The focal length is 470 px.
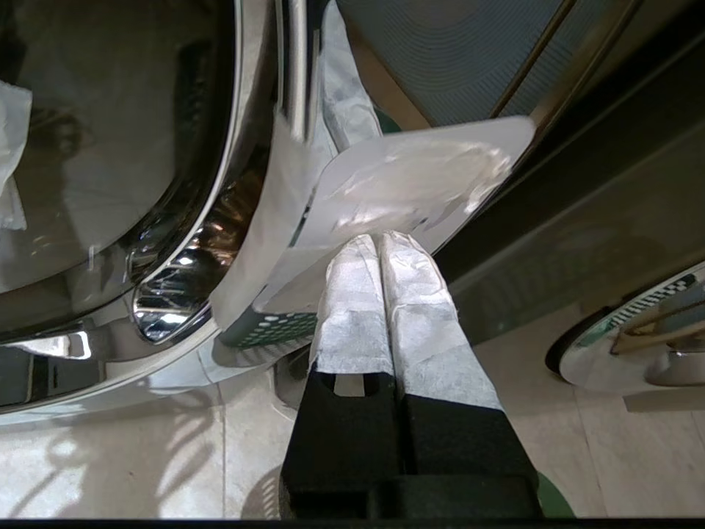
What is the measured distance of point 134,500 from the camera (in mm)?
592

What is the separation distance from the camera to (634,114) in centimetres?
18.4

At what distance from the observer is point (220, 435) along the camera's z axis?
2.208ft

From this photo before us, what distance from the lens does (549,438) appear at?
0.911m

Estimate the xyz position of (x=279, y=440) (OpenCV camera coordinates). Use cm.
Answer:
(-11.3, 26.8, 71.6)

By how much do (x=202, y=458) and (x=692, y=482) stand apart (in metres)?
1.008

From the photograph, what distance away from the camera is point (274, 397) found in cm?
73.6

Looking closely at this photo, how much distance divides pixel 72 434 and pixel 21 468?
0.062m

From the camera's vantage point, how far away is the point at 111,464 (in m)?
0.598

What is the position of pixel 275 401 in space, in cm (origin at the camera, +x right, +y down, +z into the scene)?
(-12.1, 21.4, 73.5)

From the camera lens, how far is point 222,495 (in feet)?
2.097

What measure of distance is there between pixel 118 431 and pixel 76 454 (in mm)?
54

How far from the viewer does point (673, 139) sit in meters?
0.174
